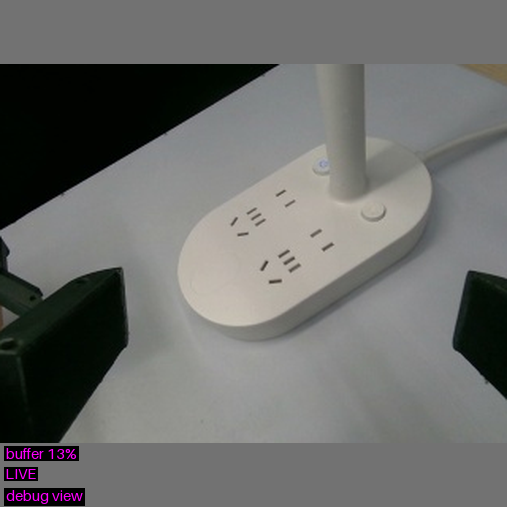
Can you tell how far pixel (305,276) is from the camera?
approximately 208 millimeters

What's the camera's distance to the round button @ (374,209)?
approximately 216 millimeters

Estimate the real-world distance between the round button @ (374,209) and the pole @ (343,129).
approximately 61 millimeters

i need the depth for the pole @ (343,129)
approximately 178 millimeters

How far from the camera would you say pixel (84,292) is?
approximately 77 millimeters

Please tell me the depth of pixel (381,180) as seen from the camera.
approximately 229 millimeters

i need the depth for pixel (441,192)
approximately 247 millimeters

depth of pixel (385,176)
approximately 229 millimeters

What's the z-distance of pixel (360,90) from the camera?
approximately 164 millimeters

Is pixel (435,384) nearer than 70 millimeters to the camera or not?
no

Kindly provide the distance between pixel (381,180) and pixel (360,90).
approximately 79 millimeters

